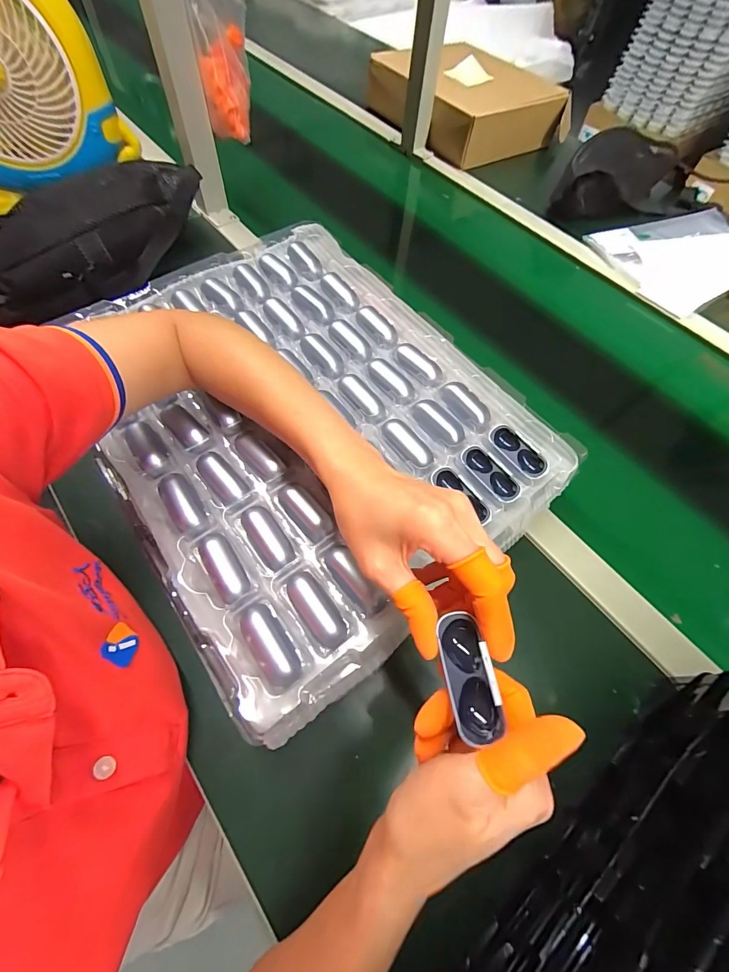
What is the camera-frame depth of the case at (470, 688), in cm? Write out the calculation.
Edges: (454, 611), (485, 746)
Physical span across the line of sight ≈ 6.9 cm
Span in pixels = √((485 − 454)² + (746 − 611)²) = 139 px
Focal length ≈ 390 px
Distance = focal length × physical span ÷ span in pixels = 390 × 6.9 ÷ 139 = 19.4 cm
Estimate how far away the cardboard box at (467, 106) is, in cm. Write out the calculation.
Edges: (369, 60), (550, 141)
Physical span across the line of sight ≈ 40.9 cm
Span in pixels = √((550 − 369)² + (141 − 60)²) = 198 px
Distance = focal length × physical span ÷ span in pixels = 390 × 40.9 ÷ 198 = 80.6 cm
